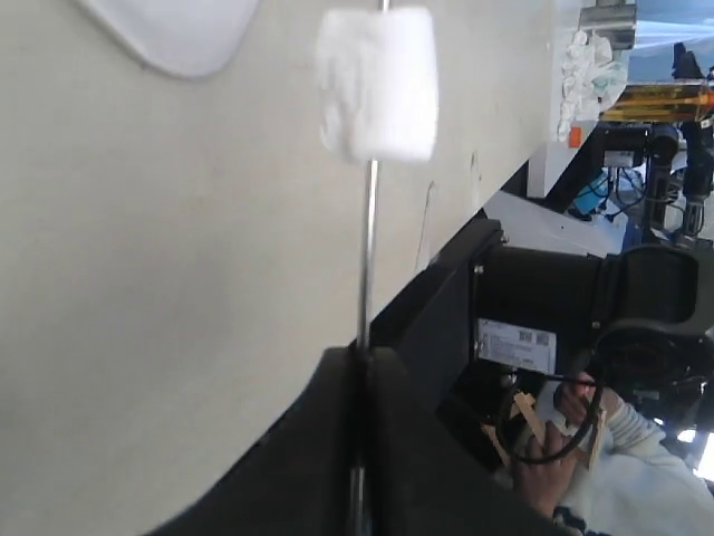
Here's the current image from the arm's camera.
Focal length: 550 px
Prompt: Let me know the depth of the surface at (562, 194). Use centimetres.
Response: 147.2 cm

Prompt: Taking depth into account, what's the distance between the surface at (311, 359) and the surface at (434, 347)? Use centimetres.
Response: 15.4 cm

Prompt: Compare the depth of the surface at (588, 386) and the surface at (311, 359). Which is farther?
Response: the surface at (588, 386)

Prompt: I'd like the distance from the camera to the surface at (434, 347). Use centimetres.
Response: 40.4 cm

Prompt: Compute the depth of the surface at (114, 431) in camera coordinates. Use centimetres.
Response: 17.3 cm

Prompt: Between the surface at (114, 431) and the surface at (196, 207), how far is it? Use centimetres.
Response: 7.7 cm

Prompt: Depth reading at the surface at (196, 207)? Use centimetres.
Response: 19.6 cm

